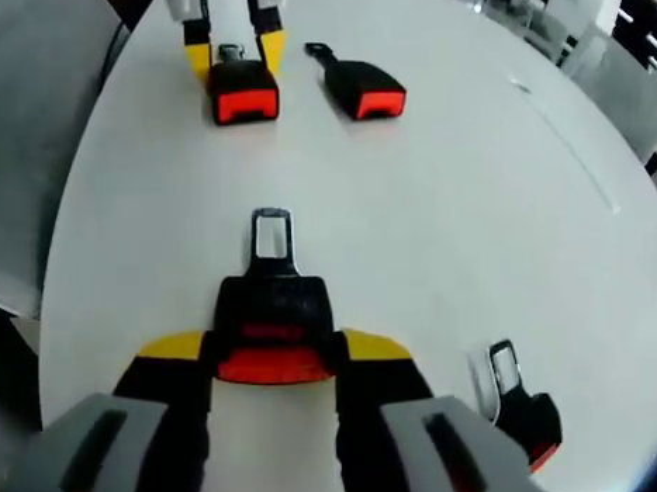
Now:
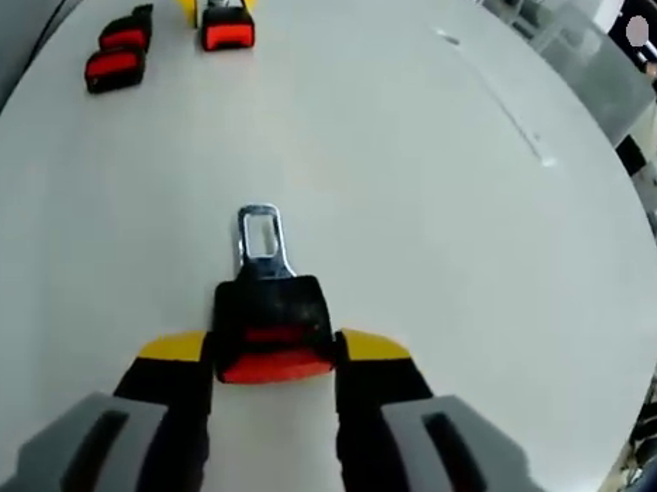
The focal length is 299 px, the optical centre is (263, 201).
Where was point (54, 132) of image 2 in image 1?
[182, 237]
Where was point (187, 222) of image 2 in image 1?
[429, 358]
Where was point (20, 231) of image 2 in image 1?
hidden
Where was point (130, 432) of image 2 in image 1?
on the gripper
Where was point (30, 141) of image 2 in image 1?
[140, 247]
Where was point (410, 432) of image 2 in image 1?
on the gripper
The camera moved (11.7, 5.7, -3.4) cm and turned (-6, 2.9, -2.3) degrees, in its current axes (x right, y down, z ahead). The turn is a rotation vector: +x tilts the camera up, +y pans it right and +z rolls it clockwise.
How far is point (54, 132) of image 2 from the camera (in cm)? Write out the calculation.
Match in image 1: (182, 237)
Lens distortion: too large to triangulate
Depth by eye ≈ 19.5 cm
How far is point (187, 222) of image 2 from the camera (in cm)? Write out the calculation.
Match in image 1: (429, 358)
Lens distortion: too large to triangulate
Depth by eye ≈ 16.3 cm
